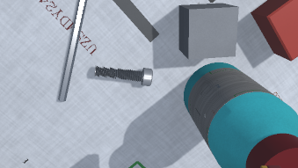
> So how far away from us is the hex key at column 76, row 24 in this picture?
20.3 cm
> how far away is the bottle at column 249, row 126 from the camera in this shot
15.0 cm
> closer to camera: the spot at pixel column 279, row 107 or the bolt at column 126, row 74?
the spot at pixel column 279, row 107
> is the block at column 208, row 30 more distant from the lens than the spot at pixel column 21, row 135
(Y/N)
N
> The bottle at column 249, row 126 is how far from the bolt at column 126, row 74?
9.4 cm
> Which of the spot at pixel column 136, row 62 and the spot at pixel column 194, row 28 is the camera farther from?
the spot at pixel column 136, row 62
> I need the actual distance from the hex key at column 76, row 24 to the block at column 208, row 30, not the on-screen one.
8.3 cm
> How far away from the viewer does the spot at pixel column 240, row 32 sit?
22.3 cm
